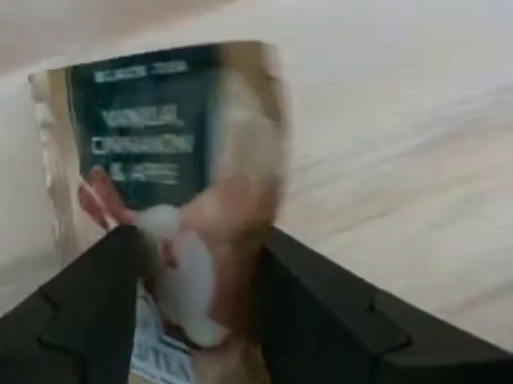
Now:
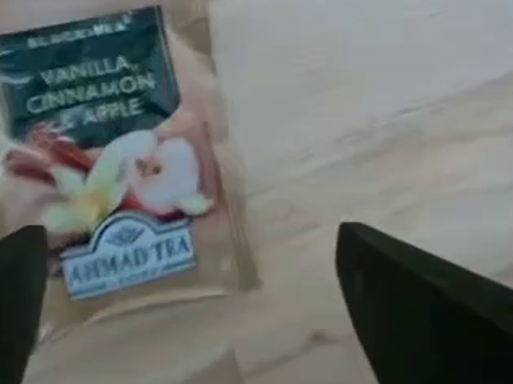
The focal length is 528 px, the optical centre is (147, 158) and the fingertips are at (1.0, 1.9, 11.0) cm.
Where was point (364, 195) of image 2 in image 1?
[424, 185]
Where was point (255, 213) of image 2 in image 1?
[313, 206]
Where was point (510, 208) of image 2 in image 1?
out of view
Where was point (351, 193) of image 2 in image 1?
[413, 183]
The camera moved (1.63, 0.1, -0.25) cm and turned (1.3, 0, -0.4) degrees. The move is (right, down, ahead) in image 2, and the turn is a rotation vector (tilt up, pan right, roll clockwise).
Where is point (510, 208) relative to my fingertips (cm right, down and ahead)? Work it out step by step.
Match in image 1: out of view, so can't triangulate
Estimated depth ~ 15.1 cm
Right of the camera = (x - centre x) * depth / focal length = (510 - 147) * 15.1 / 528 = 10.4 cm
Down from the camera = (y - centre y) * depth / focal length = (208 - 158) * 15.1 / 528 = 1.4 cm
Offset = (right, down, depth) - fingertips = (10.4, 1.4, 15.1) - (1.0, 1.9, 11.0) = (9.4, -0.5, 4.1) cm
Between the fingers? no
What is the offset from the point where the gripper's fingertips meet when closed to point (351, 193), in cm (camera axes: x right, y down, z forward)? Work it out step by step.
Match in image 1: (413, 183)
Lens distortion: small
Without the rotation = (413, 183) rotated by (-1.3, 0, 0.4) degrees = (413, 197)
Disparity in x = 413 - 351 = 62 px
Pixels from centre = 413 - 147 = 266 px
Depth = (focal length * move right - pixels from centre * move ahead) / disparity = (528 * 1.63 - 266 * (-0.25)) / 62 = (860.64 - (-66.5)) / 62 = 927.14 / 62 = 15.0 cm
Right of the camera = (x - centre x) * depth / focal length = (351 - 147) * 15.0 / 528 = 5.8 cm
Down from the camera = (y - centre y) * depth / focal length = (193 - 158) * 15.0 / 528 = 1.0 cm
Offset = (right, down, depth) - fingertips = (5.8, 1.0, 15.0) - (1.0, 1.9, 11.0) = (4.8, -0.9, 4.0) cm
Between the fingers? no
